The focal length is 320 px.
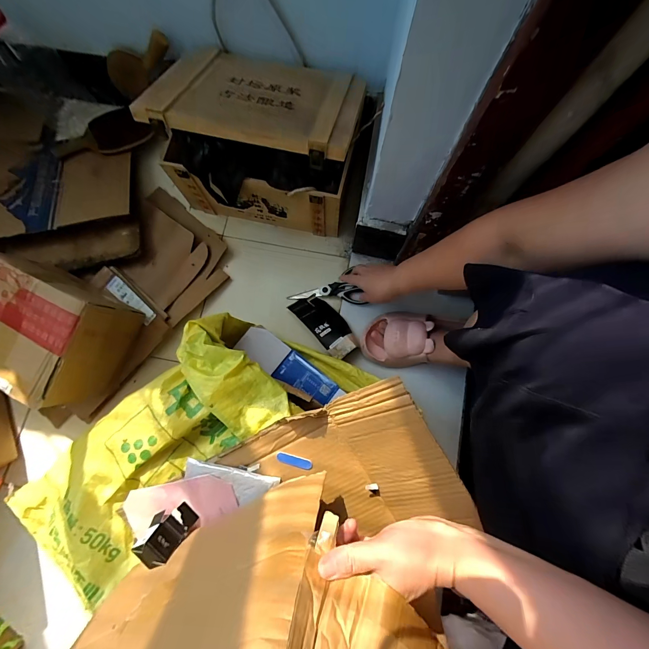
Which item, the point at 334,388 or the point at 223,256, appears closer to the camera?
the point at 334,388

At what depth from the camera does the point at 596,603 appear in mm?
225

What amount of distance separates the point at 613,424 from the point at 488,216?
0.789 ft

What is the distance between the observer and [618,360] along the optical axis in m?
0.201

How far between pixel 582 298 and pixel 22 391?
732mm

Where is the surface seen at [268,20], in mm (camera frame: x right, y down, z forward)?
(-97, -526, 549)

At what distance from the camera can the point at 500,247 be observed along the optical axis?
1.116ft

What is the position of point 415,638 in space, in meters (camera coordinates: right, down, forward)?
(0.073, 0.254, 0.257)

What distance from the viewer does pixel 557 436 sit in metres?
0.241

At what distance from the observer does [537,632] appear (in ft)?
0.707

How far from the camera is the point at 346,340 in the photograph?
636mm

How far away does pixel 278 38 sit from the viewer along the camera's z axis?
58.0 centimetres

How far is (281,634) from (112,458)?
0.380m

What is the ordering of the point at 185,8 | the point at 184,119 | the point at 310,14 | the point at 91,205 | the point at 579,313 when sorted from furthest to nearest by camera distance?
the point at 91,205 → the point at 185,8 → the point at 184,119 → the point at 310,14 → the point at 579,313

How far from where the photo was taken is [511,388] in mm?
270

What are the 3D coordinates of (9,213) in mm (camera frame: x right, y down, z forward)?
(-676, -238, 680)

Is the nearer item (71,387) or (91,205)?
(71,387)

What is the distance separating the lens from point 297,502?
340 mm

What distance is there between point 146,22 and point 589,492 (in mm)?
1055

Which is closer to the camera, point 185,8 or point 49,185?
point 185,8

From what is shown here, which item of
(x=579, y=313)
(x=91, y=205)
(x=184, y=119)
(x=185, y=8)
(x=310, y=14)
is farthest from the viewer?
(x=91, y=205)

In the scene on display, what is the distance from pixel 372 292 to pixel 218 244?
1.244 feet

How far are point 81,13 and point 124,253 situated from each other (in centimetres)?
55.9
